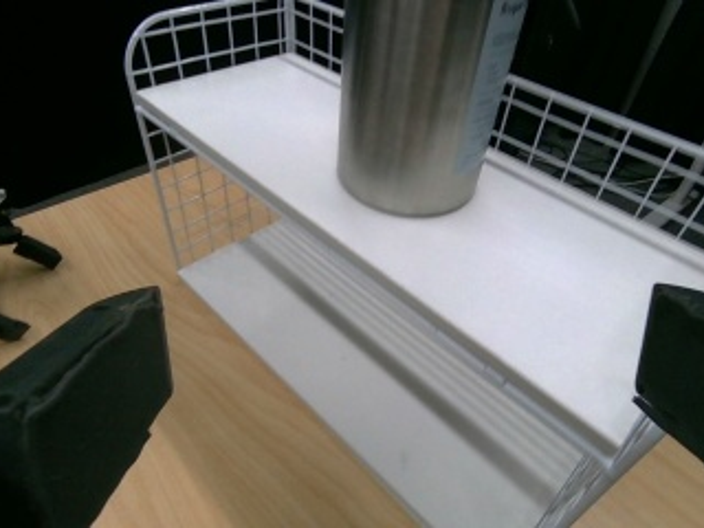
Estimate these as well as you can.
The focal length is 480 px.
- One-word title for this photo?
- Shelf
- I need to know if the surface at column 348, row 487 is closer than 500 millimetres to the camera.
- yes
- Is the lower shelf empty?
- Yes, nothing is sitting on the lower shelf.
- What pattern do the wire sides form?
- A square grid
- Given the rack near column 597, row 298 and the surface at column 317, row 452, return the one farther from the camera.
- The surface at column 317, row 452 sits farther back.
